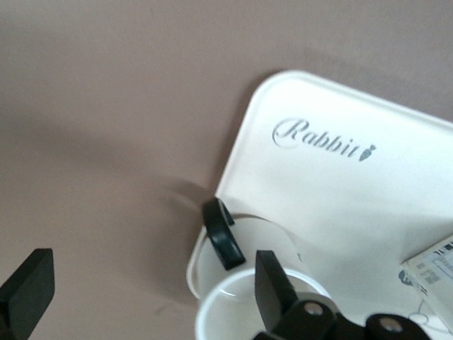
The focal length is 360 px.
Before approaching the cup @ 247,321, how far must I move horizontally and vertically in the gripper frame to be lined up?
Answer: 2.4in to the right, then 2.9in down
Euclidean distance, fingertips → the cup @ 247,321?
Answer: 4.7in
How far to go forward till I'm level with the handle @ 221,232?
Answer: 2.7in
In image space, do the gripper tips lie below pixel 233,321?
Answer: no
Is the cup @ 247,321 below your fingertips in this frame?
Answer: yes
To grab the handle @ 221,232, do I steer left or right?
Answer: right
